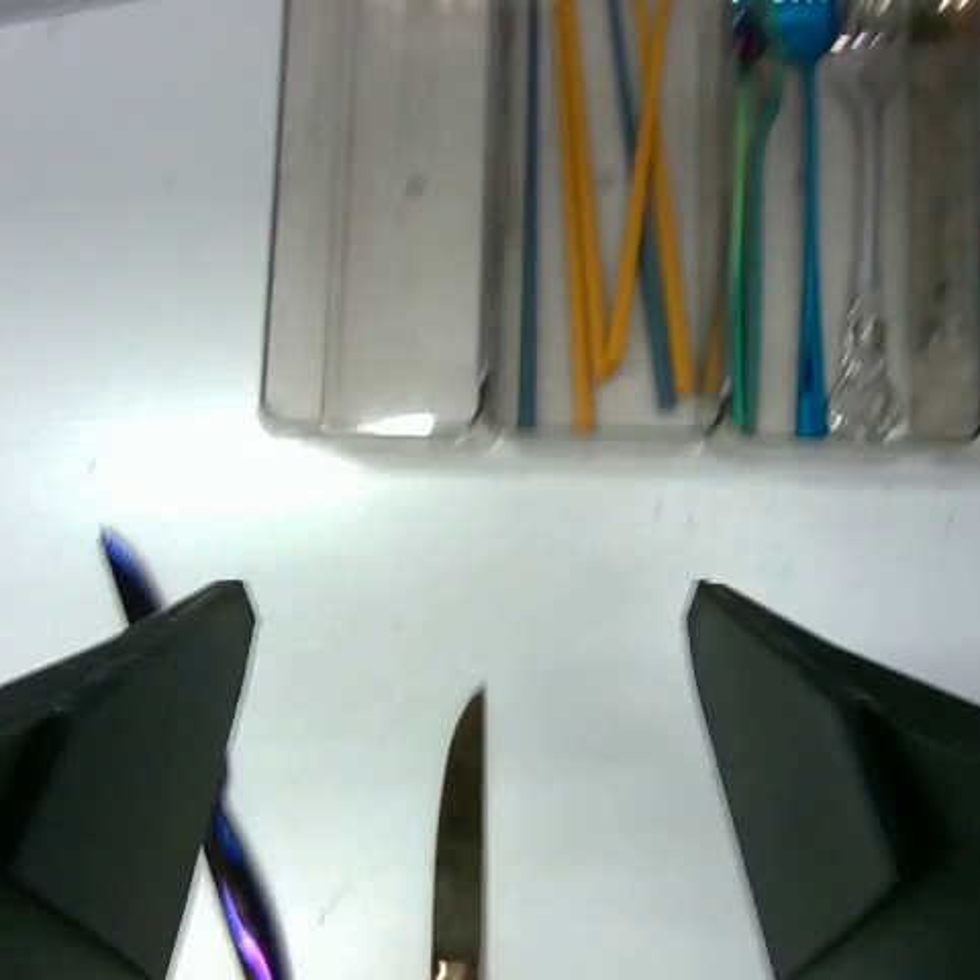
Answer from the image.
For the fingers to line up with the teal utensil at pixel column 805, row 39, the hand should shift 13.3 centimetres to the right.
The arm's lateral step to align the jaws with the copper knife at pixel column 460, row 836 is 0.2 centimetres to the left.
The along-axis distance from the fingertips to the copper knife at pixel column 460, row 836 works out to 2.1 centimetres.
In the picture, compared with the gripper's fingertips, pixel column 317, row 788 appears lower.
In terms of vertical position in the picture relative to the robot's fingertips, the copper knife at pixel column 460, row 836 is further down.
